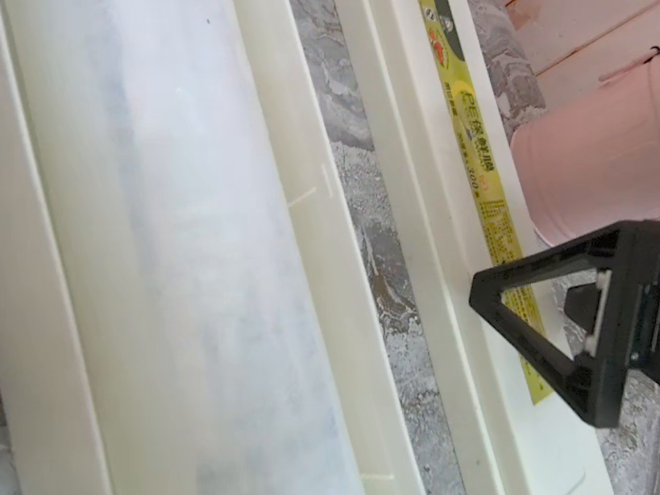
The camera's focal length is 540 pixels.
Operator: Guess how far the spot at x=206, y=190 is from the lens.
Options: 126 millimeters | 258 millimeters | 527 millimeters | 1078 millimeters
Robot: 126 millimeters
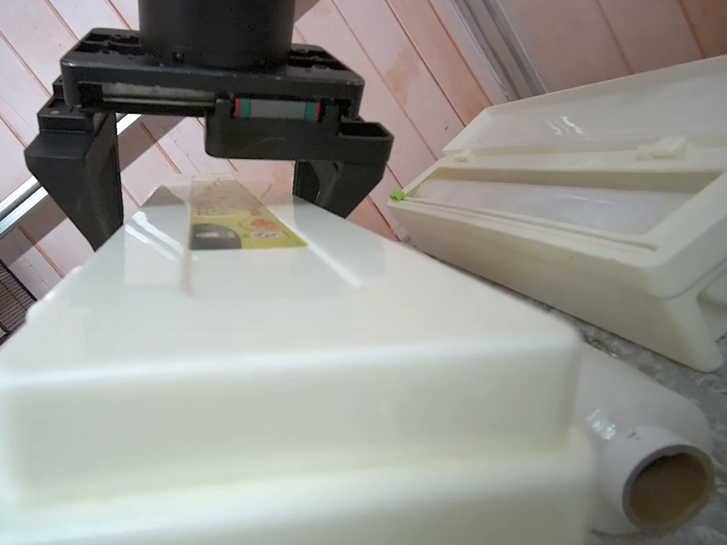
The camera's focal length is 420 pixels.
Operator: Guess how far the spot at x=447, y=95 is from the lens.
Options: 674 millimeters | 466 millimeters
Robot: 674 millimeters
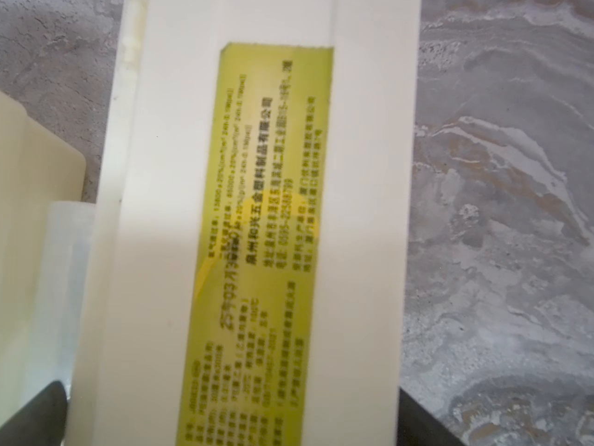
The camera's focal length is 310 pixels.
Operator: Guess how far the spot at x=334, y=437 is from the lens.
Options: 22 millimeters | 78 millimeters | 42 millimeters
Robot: 78 millimeters
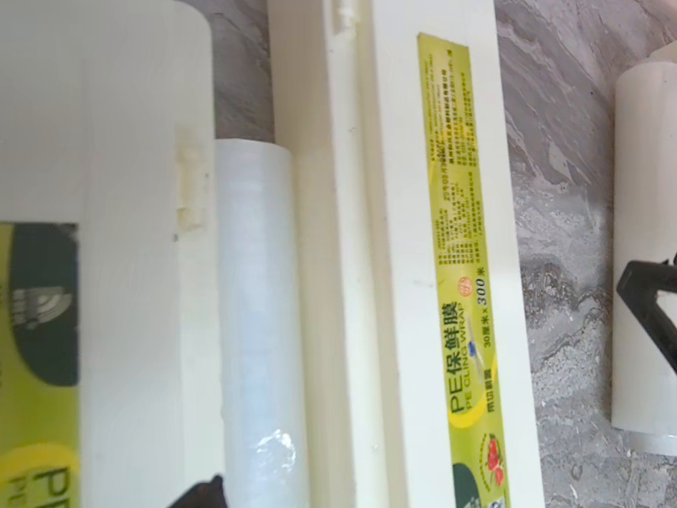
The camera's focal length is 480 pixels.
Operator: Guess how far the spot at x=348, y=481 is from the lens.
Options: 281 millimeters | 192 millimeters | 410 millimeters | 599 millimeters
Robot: 192 millimeters
